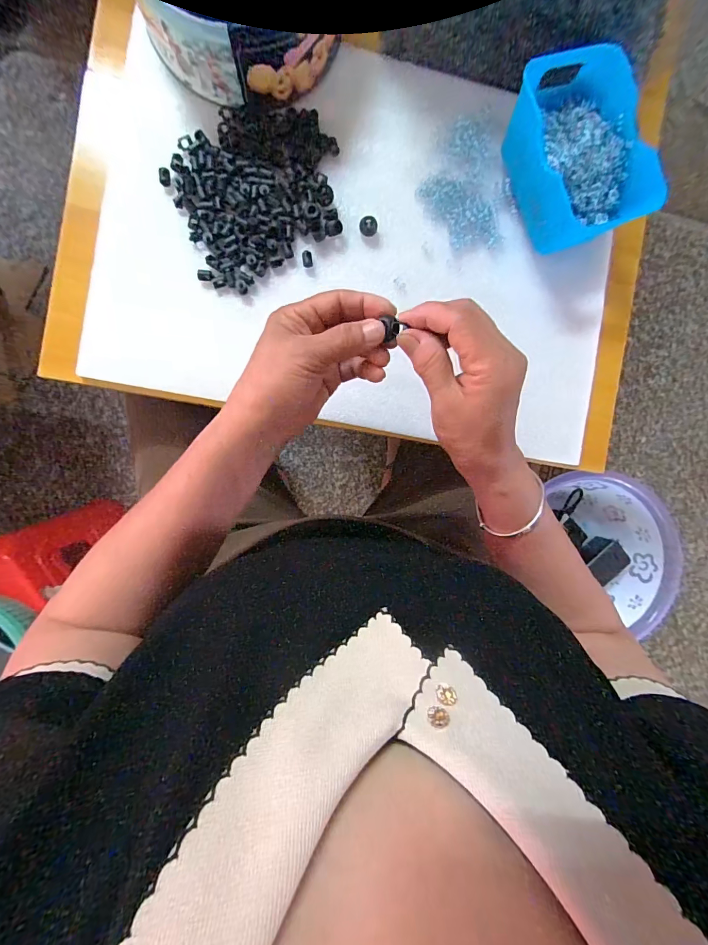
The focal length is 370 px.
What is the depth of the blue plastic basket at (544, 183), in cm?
36.4
